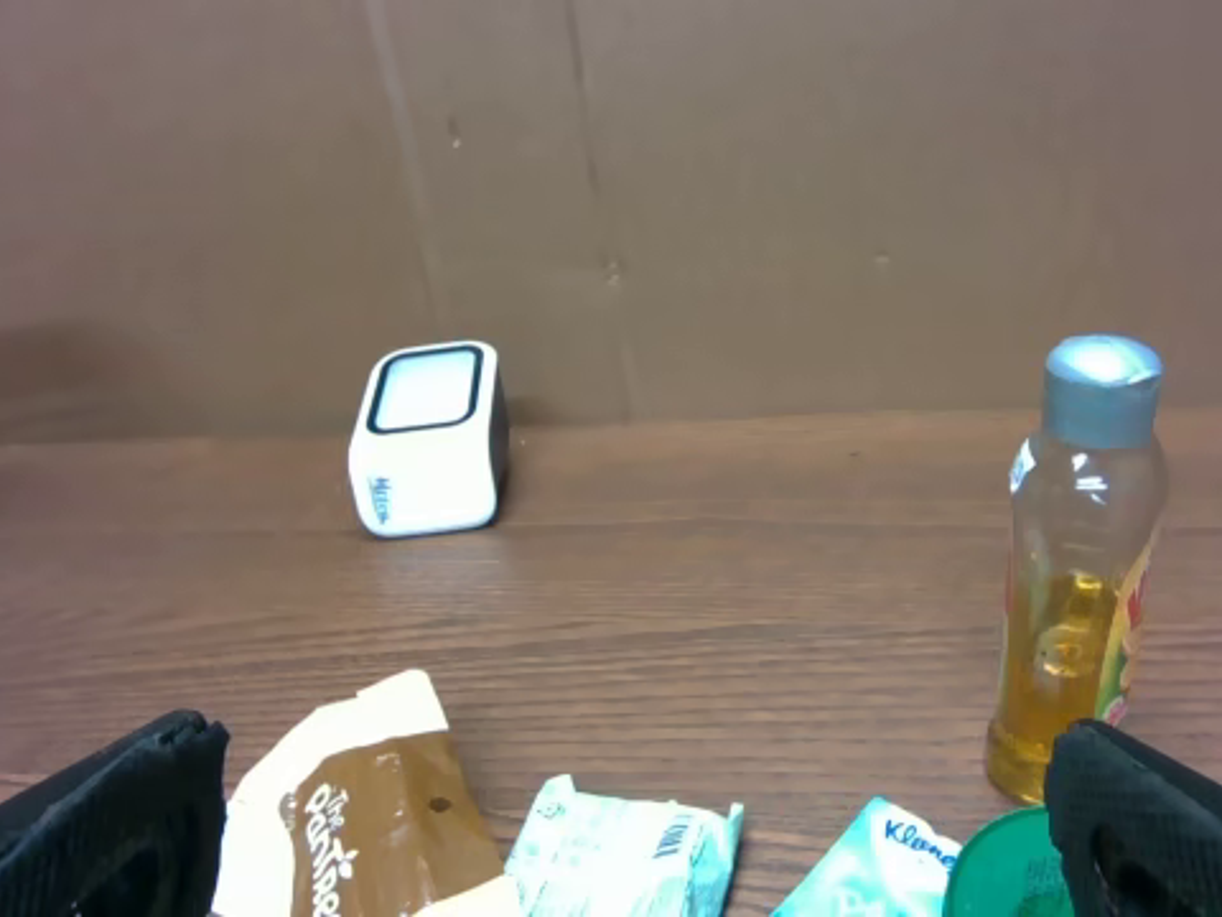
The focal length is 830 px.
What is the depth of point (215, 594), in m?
0.494
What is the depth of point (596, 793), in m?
0.324
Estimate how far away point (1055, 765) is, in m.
0.095
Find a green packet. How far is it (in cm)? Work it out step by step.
Position in the image: (630, 857)
Opposite edges: (517, 840), (728, 875)
Size in the image = sqrt((728 - 517)^2 + (875 - 840)^2) = 214 px
Actual size: about 7.2 cm
Distance from the camera = focal length * actual size / size in the image = 830 * 7.2 / 214 = 27.9 cm
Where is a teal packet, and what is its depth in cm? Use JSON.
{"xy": [879, 877], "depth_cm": 24.6}
